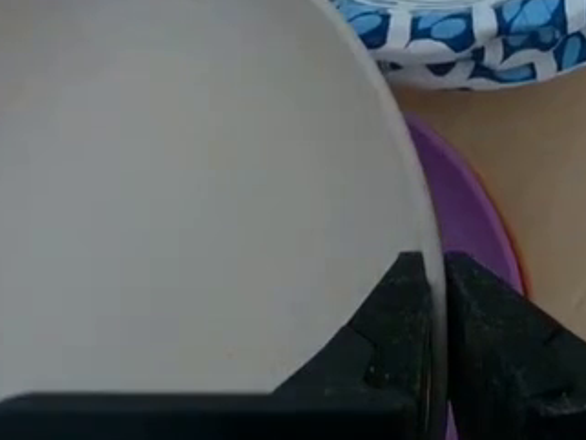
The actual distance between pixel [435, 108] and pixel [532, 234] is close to 74 mm.
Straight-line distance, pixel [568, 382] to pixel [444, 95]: 218 mm.
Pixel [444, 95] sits 261 mm from the camera.
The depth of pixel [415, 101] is 261 mm.
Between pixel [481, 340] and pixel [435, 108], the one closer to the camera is pixel [481, 340].
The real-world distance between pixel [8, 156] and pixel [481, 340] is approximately 145 mm.
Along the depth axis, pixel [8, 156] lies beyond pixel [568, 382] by 115 mm.
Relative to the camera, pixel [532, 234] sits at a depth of 261 mm.
